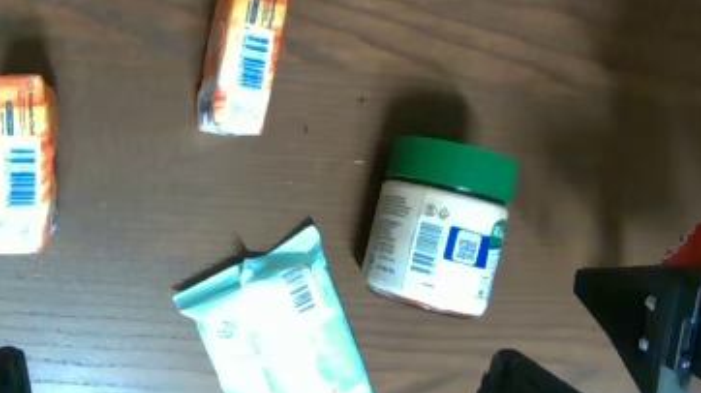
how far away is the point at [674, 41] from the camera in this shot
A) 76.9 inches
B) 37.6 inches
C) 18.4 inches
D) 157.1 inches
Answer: C)
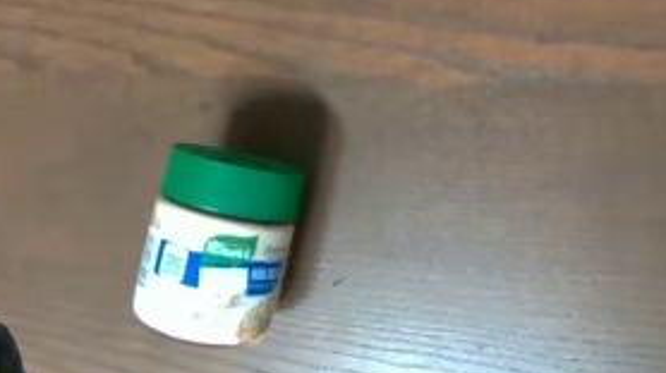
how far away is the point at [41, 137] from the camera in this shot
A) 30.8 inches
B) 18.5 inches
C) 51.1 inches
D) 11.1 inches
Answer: B)
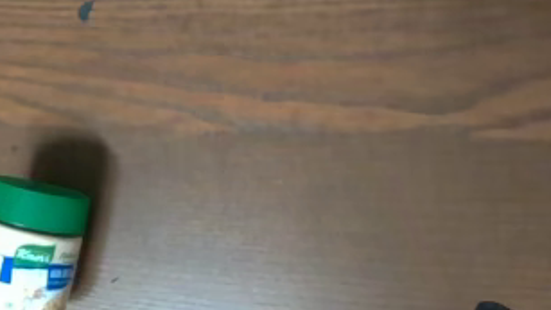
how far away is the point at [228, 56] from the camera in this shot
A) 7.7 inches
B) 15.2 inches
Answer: B)
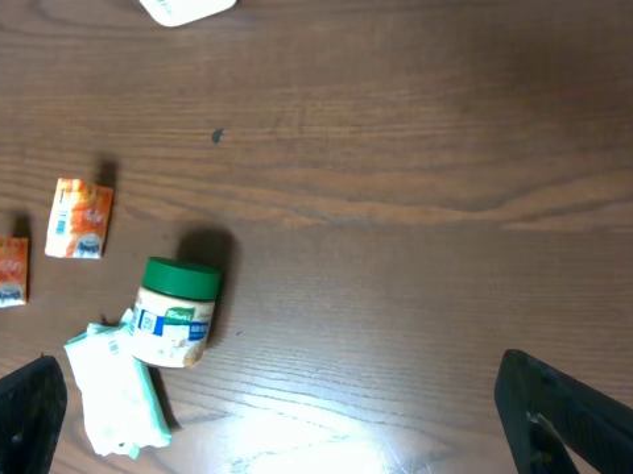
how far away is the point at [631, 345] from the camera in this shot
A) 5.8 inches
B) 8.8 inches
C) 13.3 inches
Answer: C)
